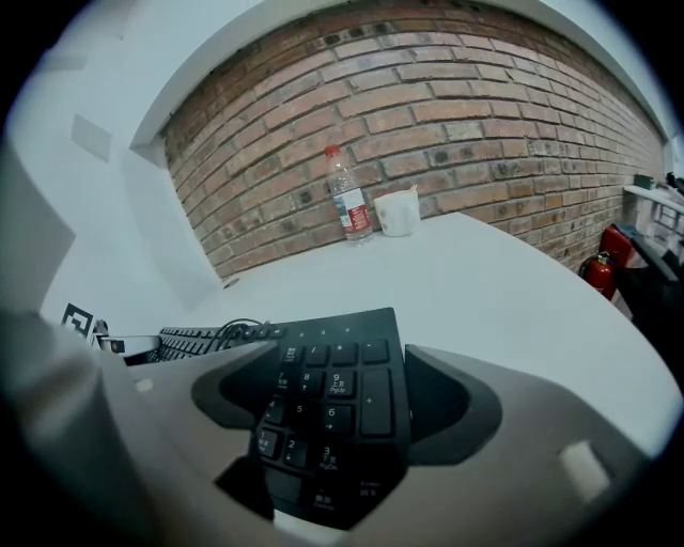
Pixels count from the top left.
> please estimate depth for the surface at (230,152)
14.4in
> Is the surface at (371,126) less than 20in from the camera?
yes
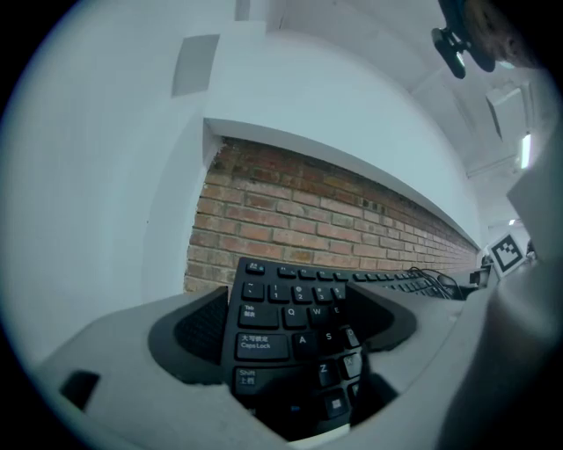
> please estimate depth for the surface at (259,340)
2.6in
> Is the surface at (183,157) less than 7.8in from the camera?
no
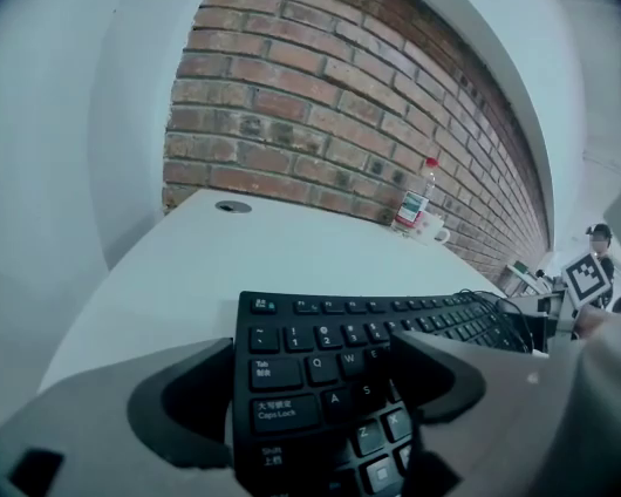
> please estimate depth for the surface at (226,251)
7.5in
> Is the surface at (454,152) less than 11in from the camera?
no
